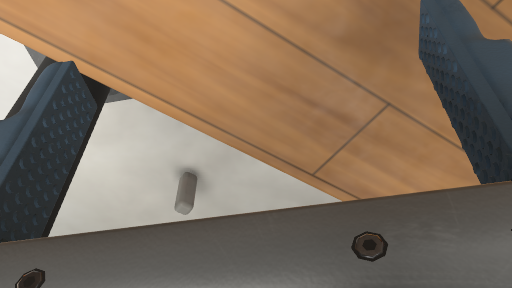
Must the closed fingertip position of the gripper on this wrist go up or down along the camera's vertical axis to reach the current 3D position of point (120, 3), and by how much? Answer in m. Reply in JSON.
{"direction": "up", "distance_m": 0.089}

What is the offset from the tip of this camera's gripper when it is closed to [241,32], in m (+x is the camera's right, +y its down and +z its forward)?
(-0.009, -0.069, 0.252)

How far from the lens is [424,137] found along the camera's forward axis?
482mm

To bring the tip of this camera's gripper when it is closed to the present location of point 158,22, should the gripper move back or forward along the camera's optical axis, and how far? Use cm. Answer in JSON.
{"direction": "forward", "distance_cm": 24.6}

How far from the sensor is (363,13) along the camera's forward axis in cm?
39.1

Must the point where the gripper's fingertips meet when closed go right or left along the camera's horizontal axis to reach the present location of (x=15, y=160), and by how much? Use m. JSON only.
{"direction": "left", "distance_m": 0.057}

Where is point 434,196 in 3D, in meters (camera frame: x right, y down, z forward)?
(0.026, 0.008, 0.067)

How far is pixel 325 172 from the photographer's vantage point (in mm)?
518

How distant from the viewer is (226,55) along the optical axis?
419mm

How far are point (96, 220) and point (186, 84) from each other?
1658 millimetres

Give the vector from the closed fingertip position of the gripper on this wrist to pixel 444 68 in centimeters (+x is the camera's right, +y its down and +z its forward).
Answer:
(5.4, 0.9, -2.9)

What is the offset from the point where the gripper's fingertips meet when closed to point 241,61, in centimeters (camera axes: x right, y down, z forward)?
(-0.9, -4.7, 27.1)

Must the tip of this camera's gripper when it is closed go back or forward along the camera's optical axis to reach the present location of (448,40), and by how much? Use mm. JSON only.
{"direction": "back", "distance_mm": 34}

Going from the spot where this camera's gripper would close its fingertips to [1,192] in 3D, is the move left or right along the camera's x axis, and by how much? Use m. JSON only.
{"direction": "left", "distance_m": 0.057}

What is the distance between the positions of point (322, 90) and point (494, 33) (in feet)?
0.511

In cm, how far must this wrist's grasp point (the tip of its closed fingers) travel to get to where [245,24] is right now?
25.8

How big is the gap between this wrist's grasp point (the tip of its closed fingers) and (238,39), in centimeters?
26.4

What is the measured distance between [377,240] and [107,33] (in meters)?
0.388

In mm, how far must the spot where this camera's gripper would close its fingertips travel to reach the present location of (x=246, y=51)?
270

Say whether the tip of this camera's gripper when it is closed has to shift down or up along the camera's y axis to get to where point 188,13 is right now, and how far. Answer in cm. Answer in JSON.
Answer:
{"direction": "up", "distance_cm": 8.2}
